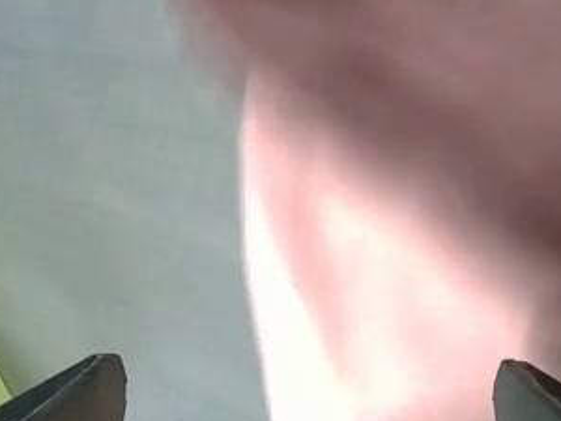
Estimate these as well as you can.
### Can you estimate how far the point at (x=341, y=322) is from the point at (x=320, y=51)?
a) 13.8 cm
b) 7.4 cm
b)

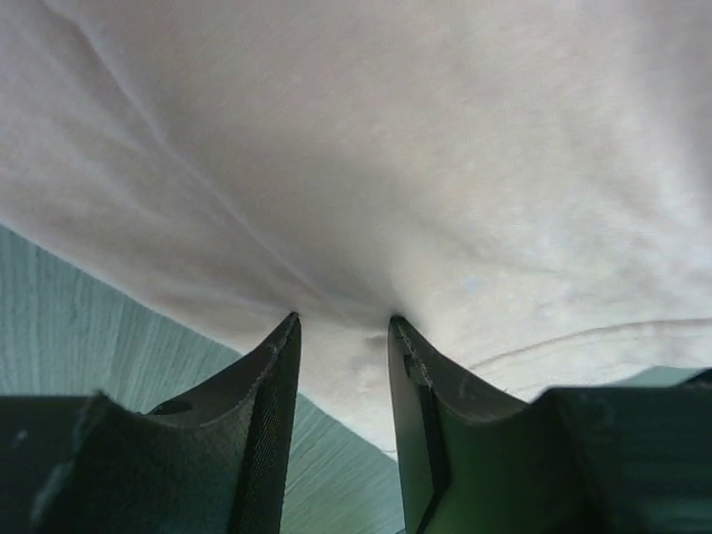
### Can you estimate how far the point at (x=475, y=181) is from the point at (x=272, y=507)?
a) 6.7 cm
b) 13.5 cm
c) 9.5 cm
c)

